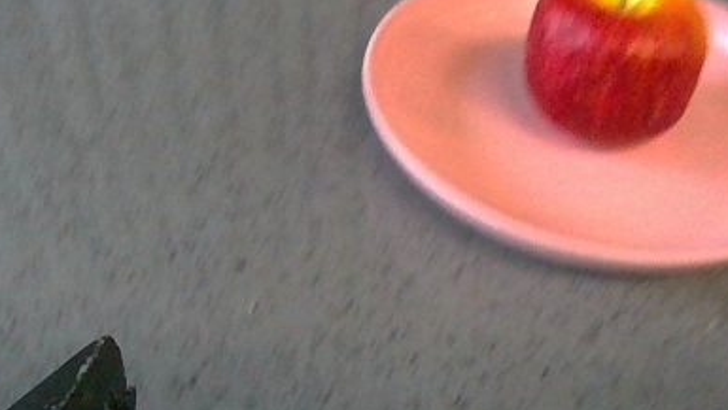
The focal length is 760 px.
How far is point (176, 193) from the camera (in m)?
0.302
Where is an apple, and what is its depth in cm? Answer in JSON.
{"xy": [615, 44], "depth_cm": 27.3}
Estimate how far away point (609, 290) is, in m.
0.272
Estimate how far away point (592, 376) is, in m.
0.246
